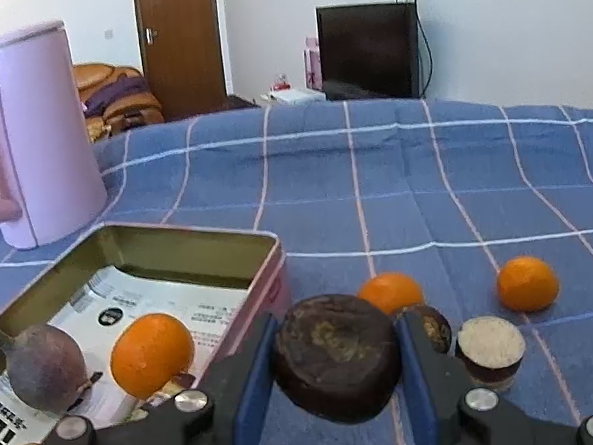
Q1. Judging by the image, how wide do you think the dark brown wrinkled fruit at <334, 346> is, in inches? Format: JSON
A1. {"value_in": 1.4}

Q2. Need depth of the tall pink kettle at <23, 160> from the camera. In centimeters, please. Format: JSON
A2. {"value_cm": 30.0}

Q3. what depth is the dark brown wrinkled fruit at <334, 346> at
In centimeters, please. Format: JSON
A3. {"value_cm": 10.3}

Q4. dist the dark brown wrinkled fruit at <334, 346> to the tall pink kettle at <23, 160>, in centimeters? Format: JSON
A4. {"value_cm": 36.7}

